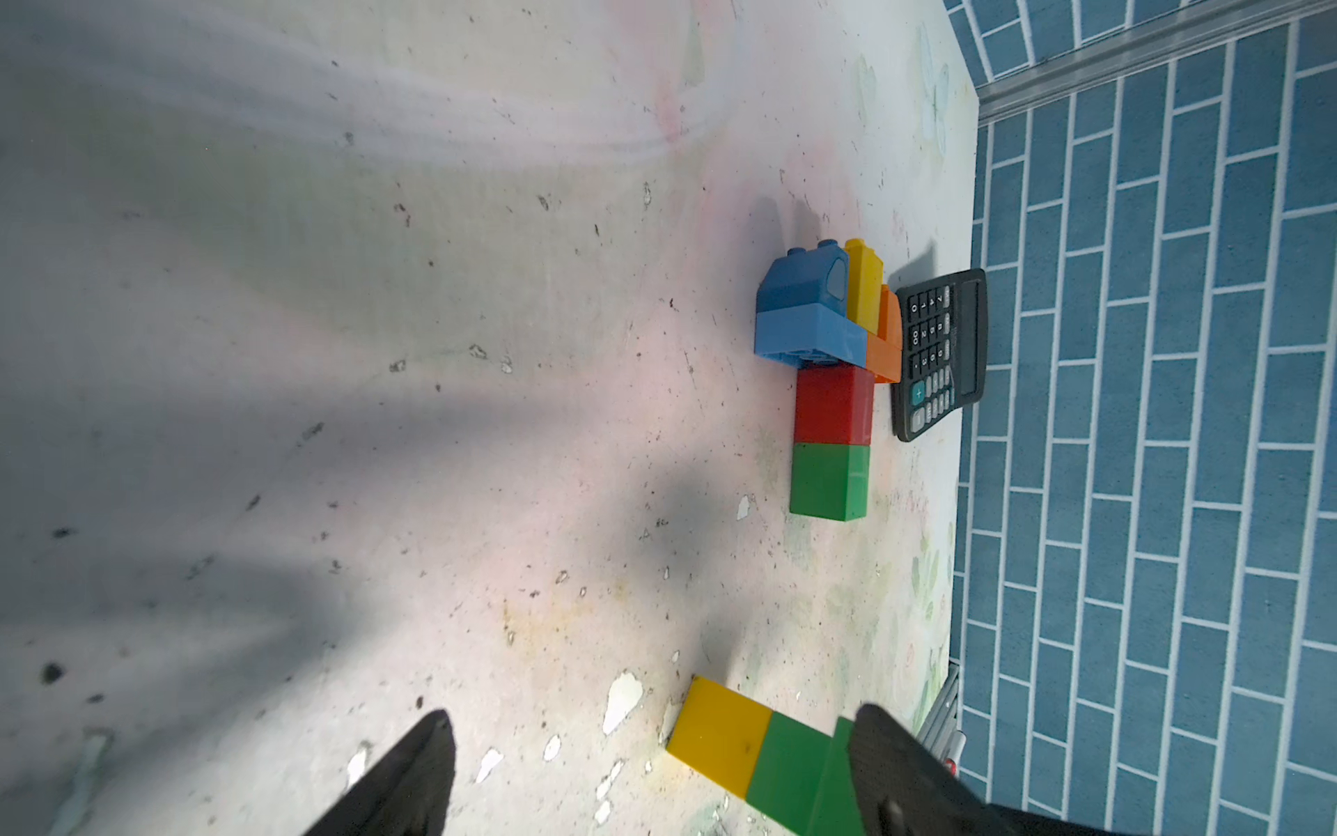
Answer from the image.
If a divider were set up midway between the yellow brick at (721,726) and the calculator, which compartment would the calculator end up in, from the camera's view: left or right?
Options: right | left

right

If x were measured leftward from the right edge, which of the calculator and the image centre would have the higher x, the centre or the object?
Options: the centre | the object

the centre

With +z pointing forward from the camera, does the small green brick at (829,480) have the greater z coordinate compared with the calculator?
Options: no | yes

no

Would the calculator need a longer hook than the small green brick at (829,480) to pull it in to the camera?
Options: yes | no

yes

